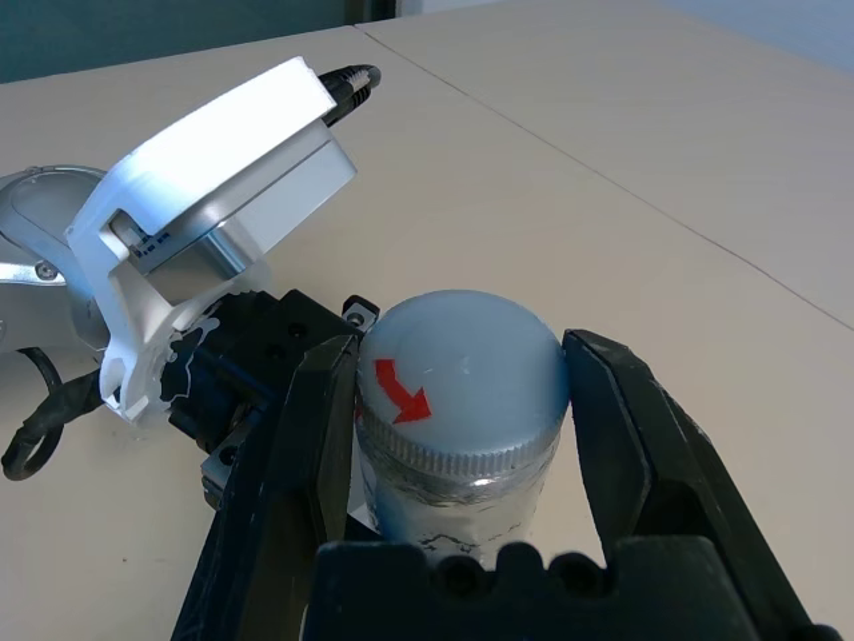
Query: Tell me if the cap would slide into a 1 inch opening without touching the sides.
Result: No
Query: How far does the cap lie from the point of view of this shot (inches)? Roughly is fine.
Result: 5 inches
